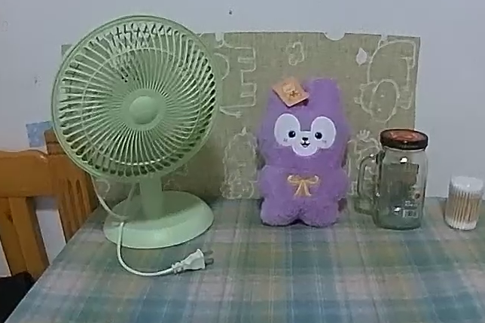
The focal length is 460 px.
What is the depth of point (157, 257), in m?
0.622
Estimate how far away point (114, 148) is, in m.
0.541
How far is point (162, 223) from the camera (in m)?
0.674
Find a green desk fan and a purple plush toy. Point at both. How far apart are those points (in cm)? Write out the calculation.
Green desk fan: pixel (132, 95), depth ~ 51.7 cm
Purple plush toy: pixel (304, 139), depth ~ 66.9 cm
Offset across the image ~ 21.5 cm
Depth offset = 66.9 - 51.7 = 15.2 cm
Straight-line distance = sqrt(offset across the image**2 + depth offset**2) = sqrt(21.5**2 + 15.2**2) = 26.3 cm
